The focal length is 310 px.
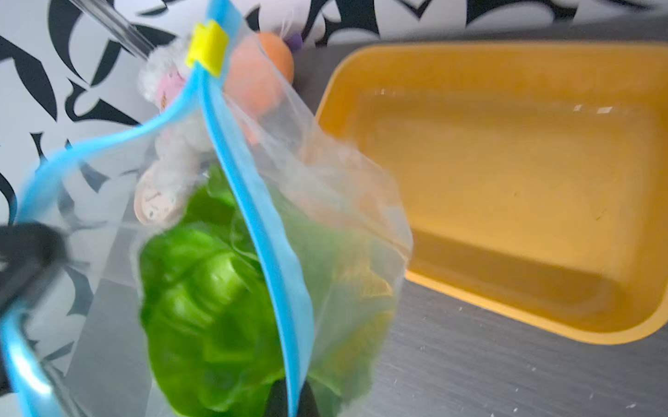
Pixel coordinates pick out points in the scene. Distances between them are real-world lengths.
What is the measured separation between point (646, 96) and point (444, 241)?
21.1 cm

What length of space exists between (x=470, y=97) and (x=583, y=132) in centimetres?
11.6

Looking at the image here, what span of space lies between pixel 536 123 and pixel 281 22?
40.5 cm

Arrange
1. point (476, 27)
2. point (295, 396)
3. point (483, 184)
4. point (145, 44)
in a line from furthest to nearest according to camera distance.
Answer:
point (145, 44) → point (476, 27) → point (483, 184) → point (295, 396)

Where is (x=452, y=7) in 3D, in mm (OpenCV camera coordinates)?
(151, -246, 438)

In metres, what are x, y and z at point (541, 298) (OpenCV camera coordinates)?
(0.203, 0.085, 0.332)

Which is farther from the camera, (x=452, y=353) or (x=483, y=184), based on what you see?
(x=483, y=184)

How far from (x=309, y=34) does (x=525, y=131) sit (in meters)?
0.359

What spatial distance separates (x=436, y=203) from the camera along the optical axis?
0.392m

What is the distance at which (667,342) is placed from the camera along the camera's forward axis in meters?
0.299

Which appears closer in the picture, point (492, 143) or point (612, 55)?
point (612, 55)

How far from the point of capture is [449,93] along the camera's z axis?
414mm

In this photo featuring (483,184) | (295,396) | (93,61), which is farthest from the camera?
(93,61)

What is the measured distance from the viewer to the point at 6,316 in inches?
3.91

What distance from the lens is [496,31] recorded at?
44.7 cm

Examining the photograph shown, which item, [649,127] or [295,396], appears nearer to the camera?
[295,396]

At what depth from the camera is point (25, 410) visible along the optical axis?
9.9cm

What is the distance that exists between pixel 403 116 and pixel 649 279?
11.07 inches

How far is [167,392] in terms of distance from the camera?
96 millimetres

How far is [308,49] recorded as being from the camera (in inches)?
21.63

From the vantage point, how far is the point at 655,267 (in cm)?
28.0

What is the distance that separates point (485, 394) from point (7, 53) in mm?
846

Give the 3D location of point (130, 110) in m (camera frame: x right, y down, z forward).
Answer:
(-0.474, -0.212, 0.678)
